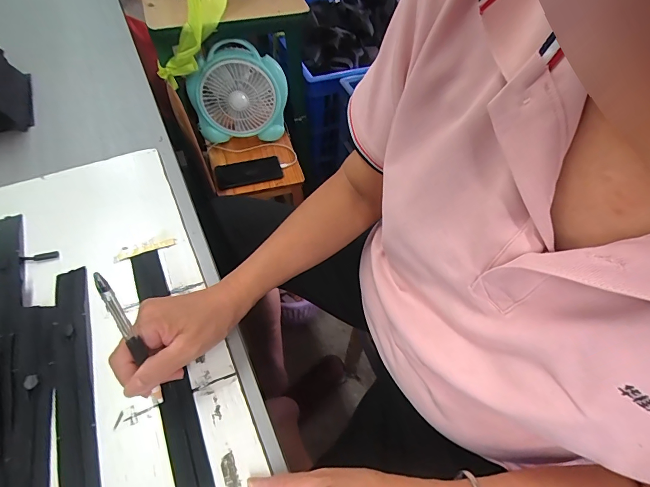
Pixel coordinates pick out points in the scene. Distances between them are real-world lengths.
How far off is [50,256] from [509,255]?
1.566 ft

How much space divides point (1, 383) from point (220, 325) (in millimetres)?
208

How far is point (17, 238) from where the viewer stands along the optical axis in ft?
1.418

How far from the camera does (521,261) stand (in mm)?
204

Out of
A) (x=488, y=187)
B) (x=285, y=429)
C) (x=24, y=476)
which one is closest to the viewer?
(x=488, y=187)

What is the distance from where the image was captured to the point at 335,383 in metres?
1.055

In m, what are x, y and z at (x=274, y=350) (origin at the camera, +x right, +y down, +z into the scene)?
(-0.105, 0.223, 0.757)

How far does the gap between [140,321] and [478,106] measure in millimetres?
304

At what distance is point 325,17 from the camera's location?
135.6 cm

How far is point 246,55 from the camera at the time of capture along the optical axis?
86.6 centimetres

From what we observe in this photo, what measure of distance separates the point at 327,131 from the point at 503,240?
3.588 feet

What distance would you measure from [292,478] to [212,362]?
132 mm

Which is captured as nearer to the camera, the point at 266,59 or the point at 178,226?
the point at 178,226

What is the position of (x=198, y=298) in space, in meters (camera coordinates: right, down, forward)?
(-0.120, 0.052, 0.348)

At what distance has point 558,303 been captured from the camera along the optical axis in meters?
0.205

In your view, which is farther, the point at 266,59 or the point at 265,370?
the point at 266,59

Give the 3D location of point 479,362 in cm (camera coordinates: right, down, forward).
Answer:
(11.5, 8.8, 27.1)

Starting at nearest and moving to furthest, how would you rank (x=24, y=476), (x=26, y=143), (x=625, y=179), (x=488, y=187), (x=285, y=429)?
(x=625, y=179) < (x=488, y=187) < (x=24, y=476) < (x=26, y=143) < (x=285, y=429)

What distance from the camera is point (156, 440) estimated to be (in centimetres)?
33.1

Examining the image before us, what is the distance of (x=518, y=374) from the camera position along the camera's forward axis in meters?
0.235

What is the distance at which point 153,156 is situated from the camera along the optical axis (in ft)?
1.725

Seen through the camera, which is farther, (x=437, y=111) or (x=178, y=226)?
(x=178, y=226)

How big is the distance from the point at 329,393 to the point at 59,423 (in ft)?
2.589
